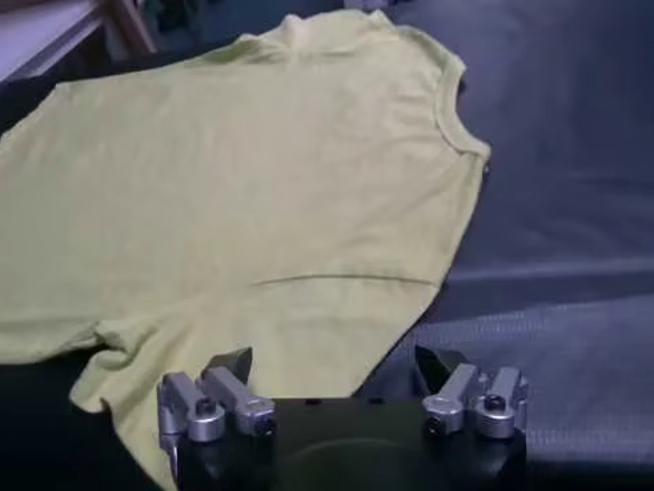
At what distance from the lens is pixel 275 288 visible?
290 mm

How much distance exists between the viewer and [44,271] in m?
0.34

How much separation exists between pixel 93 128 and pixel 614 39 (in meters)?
0.56

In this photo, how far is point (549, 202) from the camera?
1.003 feet

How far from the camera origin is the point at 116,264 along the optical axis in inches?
13.05

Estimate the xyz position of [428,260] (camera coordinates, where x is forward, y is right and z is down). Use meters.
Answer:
(0.284, 0.065, 0.010)

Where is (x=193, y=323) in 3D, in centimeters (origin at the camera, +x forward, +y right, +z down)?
(28.0, -8.6, 5.0)

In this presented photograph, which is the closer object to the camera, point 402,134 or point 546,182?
point 546,182

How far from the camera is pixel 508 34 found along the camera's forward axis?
0.49m

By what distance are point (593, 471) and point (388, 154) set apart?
0.26m

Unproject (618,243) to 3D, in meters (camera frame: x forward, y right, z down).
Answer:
(0.273, 0.179, -0.001)

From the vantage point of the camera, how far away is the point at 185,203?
0.37 meters

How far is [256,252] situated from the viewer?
12.40 inches

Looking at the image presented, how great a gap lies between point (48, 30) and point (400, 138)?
1.01m

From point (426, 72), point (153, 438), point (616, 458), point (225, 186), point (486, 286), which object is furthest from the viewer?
point (426, 72)

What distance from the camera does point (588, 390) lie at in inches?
8.46

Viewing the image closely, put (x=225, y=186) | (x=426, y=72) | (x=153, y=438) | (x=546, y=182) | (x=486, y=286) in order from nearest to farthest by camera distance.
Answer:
1. (x=153, y=438)
2. (x=486, y=286)
3. (x=546, y=182)
4. (x=225, y=186)
5. (x=426, y=72)

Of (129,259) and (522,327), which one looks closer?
(522,327)

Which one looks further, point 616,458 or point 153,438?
point 153,438

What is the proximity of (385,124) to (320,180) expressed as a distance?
0.09 metres

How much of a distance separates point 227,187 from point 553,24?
400 mm

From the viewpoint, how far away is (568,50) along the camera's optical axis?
0.44m

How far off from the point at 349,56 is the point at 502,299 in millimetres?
357
